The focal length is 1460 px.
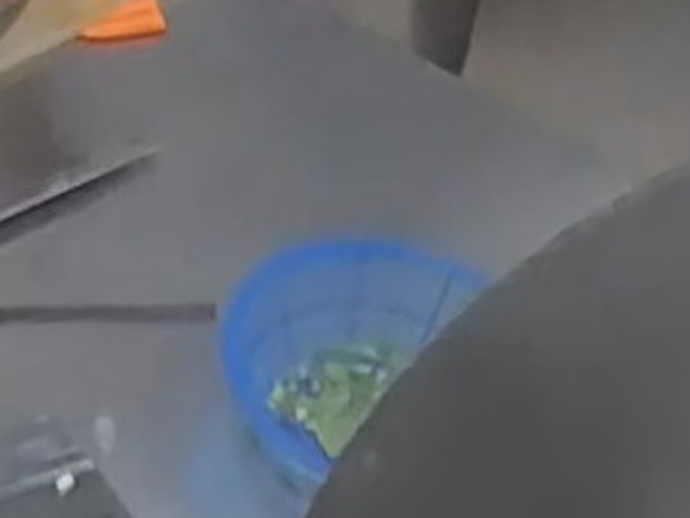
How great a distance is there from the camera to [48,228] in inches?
40.51

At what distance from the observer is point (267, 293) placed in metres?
0.905

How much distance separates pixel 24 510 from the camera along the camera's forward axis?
2.565ft

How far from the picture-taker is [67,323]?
91.4cm

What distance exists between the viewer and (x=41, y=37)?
1150 millimetres

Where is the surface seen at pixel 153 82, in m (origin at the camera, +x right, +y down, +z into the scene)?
(-0.142, -0.132, 1.090)

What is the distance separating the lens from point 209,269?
41.70 inches

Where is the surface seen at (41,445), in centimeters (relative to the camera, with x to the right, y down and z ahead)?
(-17.0, 10.6, 81.4)

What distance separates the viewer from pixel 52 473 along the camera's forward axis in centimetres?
80.3

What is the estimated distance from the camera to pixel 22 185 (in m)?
0.982

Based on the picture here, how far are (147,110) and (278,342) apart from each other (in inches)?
10.15

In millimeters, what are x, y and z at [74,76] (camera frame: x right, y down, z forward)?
(-205, -140, 1099)

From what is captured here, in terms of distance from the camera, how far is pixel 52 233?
1032mm
